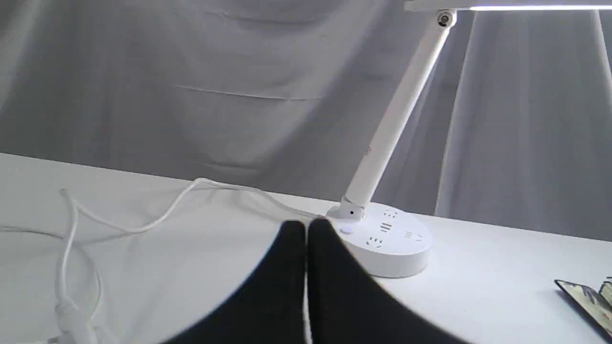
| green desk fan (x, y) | Green desk fan not visible |
| the lamp at (387,243)/the spot at pixel (495,25) closer to camera | The lamp at (387,243) |
